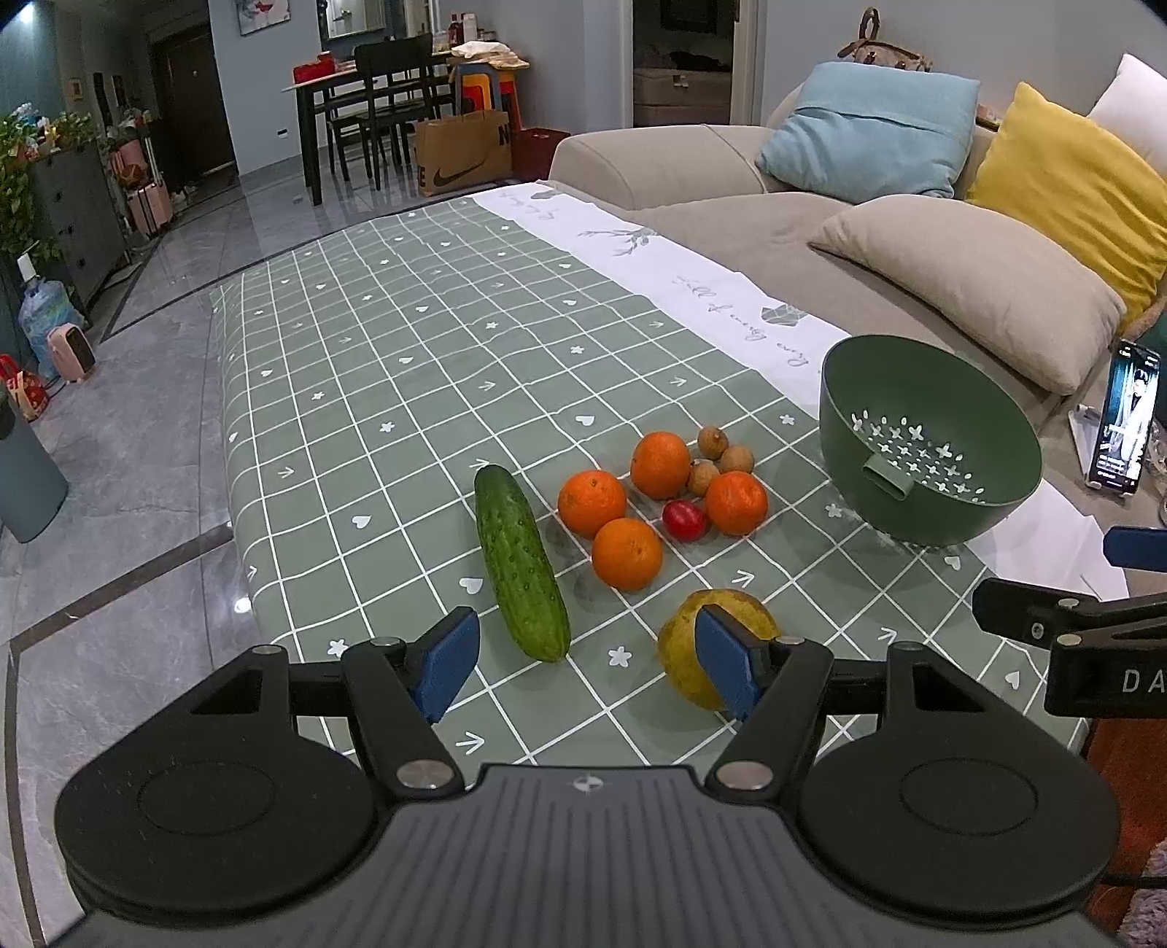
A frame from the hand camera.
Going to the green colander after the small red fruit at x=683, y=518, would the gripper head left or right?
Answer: right
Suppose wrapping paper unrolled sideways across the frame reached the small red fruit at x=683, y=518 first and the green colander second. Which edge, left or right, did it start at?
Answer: left
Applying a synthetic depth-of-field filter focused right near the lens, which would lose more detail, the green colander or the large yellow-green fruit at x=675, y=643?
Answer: the green colander
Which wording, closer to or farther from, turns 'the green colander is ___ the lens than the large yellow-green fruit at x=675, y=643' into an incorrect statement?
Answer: closer to
